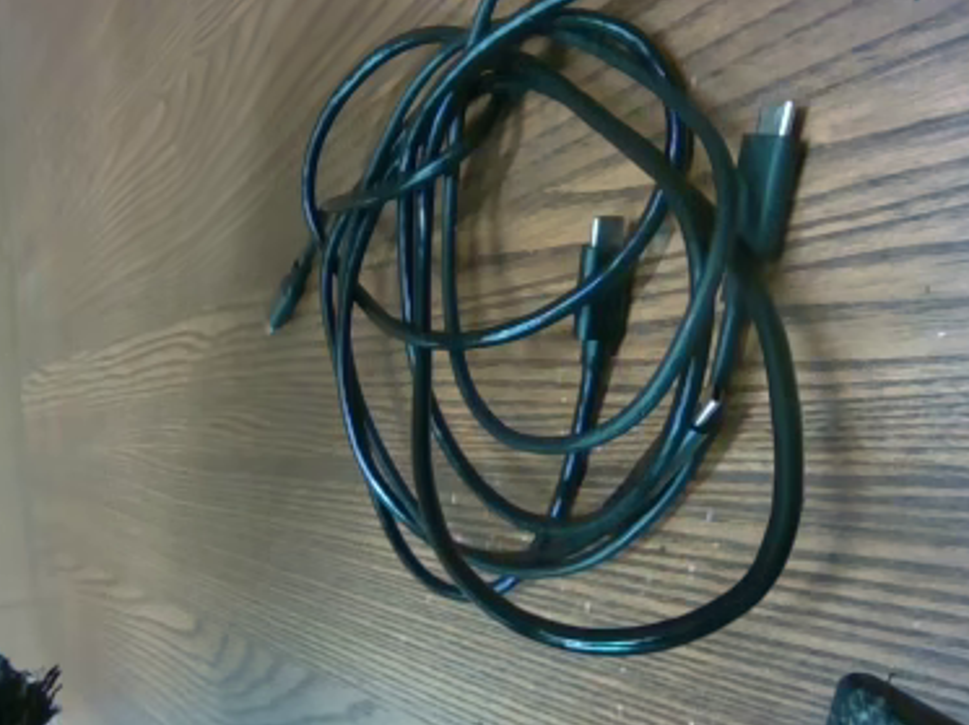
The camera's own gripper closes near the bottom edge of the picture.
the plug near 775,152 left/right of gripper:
right
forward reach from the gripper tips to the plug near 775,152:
9.9 centimeters
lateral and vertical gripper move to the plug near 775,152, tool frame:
right 6.7 centimeters; up 4.8 centimeters
